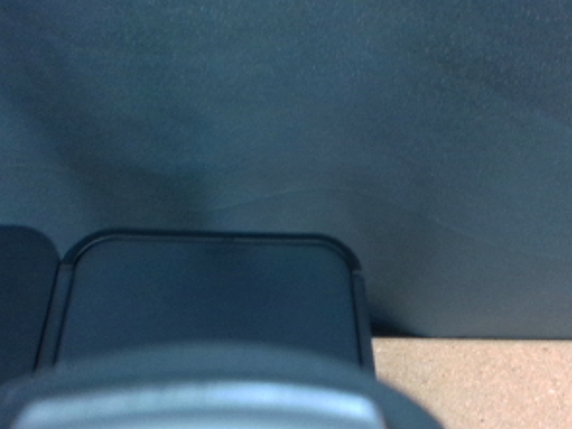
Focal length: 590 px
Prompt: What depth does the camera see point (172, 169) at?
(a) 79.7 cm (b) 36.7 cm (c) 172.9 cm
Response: b

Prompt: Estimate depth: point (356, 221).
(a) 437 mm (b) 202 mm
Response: a

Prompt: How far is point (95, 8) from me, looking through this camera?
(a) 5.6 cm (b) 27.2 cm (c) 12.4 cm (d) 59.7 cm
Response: b

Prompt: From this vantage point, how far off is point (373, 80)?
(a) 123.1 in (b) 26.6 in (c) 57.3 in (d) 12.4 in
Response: d

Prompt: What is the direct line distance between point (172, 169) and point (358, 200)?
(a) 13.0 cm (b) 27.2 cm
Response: a

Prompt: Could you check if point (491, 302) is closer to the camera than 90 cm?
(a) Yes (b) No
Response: a

